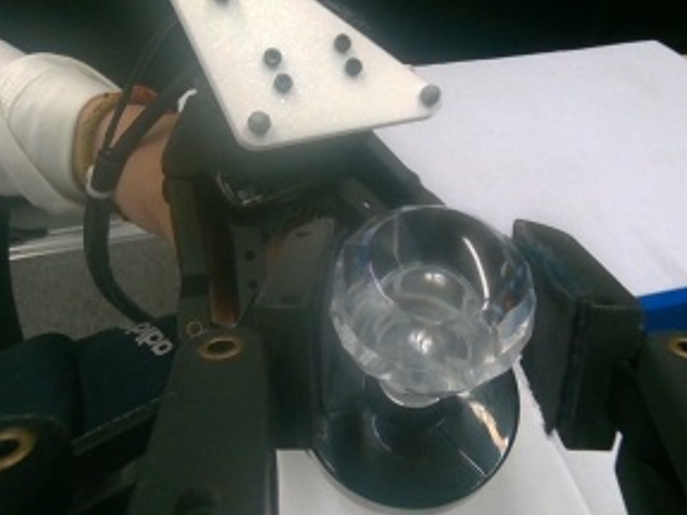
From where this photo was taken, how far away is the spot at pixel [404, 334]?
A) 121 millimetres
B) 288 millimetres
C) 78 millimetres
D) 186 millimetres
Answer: C) 78 millimetres
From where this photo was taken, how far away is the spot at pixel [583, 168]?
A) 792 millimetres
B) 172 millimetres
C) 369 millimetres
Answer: C) 369 millimetres
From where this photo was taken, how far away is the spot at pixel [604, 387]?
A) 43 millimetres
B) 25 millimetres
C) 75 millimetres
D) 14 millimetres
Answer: C) 75 millimetres
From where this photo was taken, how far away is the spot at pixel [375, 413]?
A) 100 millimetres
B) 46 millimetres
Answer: A) 100 millimetres
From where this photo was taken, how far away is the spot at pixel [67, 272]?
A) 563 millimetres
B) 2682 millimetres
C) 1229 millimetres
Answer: C) 1229 millimetres
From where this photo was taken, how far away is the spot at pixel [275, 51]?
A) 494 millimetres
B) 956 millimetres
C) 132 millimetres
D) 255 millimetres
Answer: C) 132 millimetres
